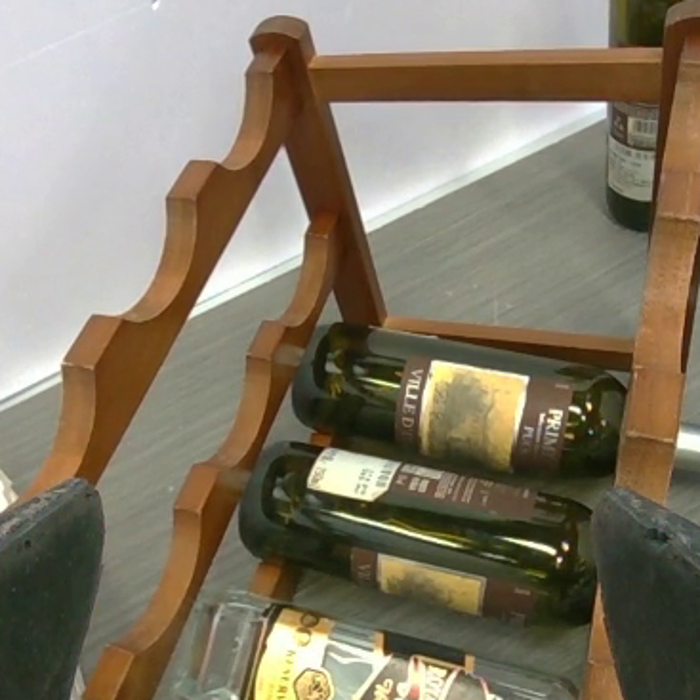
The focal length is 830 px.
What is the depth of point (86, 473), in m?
0.31
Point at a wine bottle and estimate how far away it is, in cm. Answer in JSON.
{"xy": [456, 540], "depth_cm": 43.4}
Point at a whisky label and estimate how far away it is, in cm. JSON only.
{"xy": [294, 691], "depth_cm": 39.8}
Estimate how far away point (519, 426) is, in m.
0.48
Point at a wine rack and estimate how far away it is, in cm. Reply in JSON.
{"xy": [300, 81], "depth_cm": 42.9}
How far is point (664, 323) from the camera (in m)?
0.28
